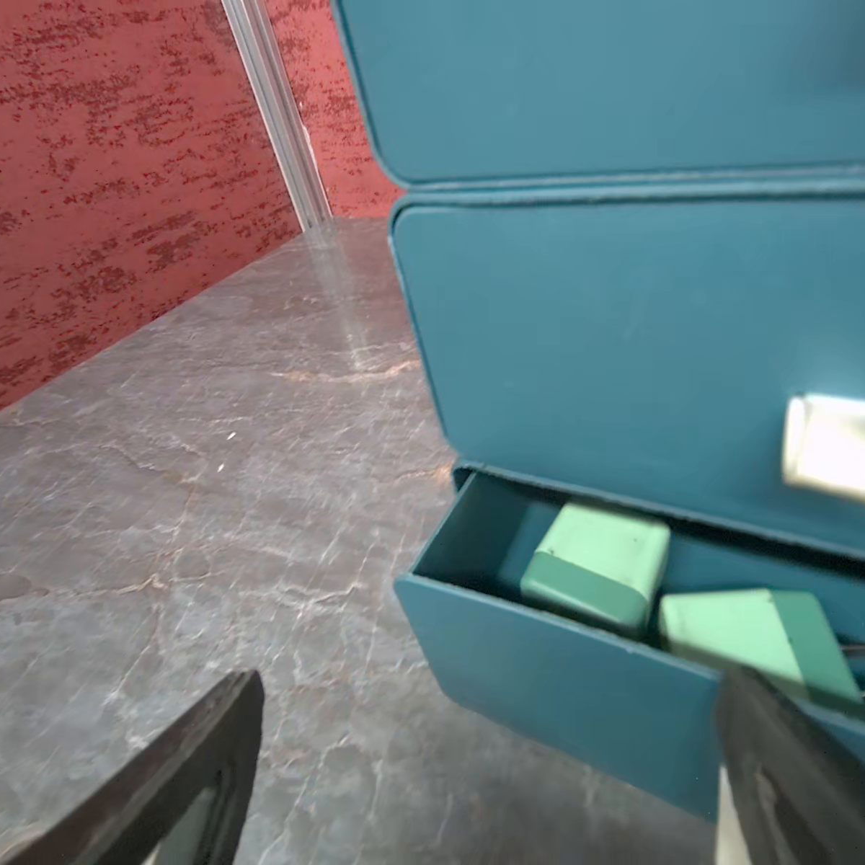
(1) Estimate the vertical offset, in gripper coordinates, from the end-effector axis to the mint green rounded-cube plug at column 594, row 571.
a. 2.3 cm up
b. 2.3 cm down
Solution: b
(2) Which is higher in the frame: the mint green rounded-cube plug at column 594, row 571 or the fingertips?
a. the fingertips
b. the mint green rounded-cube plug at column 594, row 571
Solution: b
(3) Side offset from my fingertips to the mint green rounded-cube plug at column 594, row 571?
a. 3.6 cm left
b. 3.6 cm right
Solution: b
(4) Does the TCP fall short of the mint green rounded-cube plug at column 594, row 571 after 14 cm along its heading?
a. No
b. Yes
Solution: a
